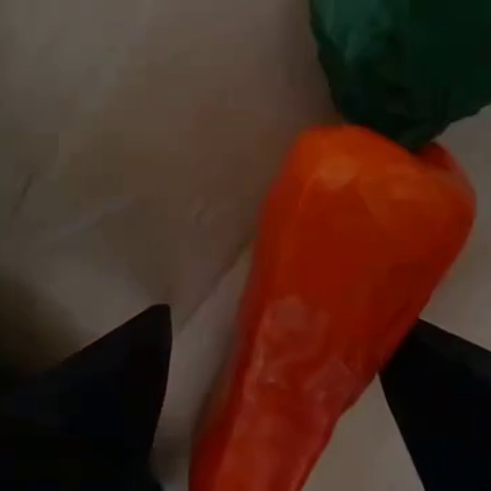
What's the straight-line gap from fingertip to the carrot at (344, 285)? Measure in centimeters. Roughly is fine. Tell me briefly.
The separation between the fingertips and the carrot at (344, 285) measures 4 centimeters.
